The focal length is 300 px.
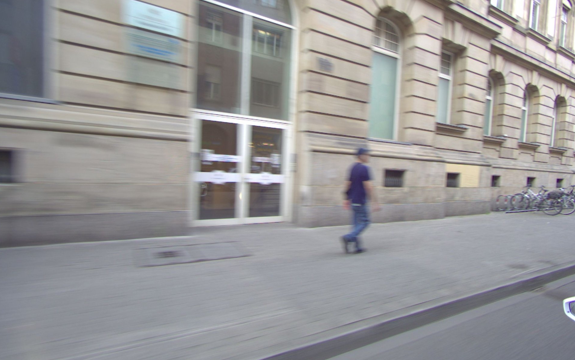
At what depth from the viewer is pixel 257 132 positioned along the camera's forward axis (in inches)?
453

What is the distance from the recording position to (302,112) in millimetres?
7217

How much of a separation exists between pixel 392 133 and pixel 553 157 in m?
13.7

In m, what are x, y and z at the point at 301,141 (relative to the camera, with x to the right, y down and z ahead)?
(0.34, -0.89, 7.16)

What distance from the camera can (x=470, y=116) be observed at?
1104cm

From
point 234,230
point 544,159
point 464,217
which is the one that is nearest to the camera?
point 234,230

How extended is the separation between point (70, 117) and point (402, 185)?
7865 mm

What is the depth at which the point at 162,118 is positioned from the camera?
552cm

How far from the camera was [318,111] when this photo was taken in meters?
7.29

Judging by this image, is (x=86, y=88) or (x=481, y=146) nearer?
(x=86, y=88)

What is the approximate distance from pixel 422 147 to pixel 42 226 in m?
9.26

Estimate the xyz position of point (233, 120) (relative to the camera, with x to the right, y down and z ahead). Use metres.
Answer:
(-1.21, -1.28, 6.70)

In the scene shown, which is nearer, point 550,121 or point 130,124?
point 130,124

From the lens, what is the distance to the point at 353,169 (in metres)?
4.85

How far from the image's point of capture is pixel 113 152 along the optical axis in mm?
4930

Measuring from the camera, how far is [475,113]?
1117 centimetres

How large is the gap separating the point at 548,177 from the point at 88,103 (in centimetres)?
2010

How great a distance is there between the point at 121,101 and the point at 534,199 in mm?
15225

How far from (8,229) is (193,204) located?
9.47ft

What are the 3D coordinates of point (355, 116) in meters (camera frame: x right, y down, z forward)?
(1.81, -1.61, 7.90)

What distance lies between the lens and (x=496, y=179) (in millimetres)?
13042

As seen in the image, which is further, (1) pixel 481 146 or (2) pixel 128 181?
(1) pixel 481 146

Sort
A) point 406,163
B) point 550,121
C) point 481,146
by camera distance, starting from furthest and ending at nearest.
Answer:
point 550,121
point 481,146
point 406,163
